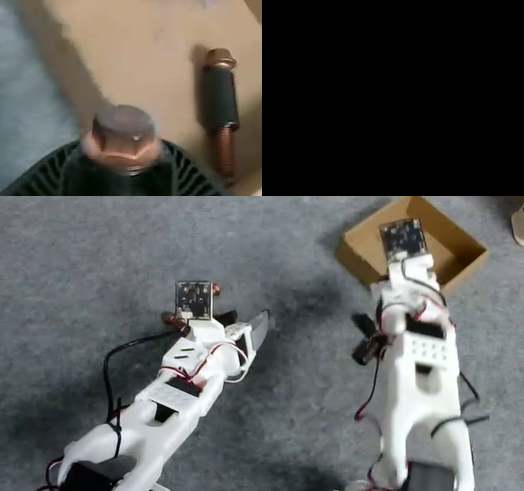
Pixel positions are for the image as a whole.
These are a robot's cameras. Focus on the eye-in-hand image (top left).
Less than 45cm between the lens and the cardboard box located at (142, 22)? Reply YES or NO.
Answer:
YES
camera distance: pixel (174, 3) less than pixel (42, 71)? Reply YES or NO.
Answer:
NO
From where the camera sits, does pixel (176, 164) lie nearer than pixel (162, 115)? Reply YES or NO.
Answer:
YES
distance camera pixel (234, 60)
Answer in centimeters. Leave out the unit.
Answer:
25.2
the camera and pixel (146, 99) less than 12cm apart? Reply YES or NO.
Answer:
NO
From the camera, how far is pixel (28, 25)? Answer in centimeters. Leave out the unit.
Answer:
23.3
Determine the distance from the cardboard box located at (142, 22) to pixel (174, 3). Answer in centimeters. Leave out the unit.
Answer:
3.0
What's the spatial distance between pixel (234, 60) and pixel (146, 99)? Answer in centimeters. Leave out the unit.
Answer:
5.9
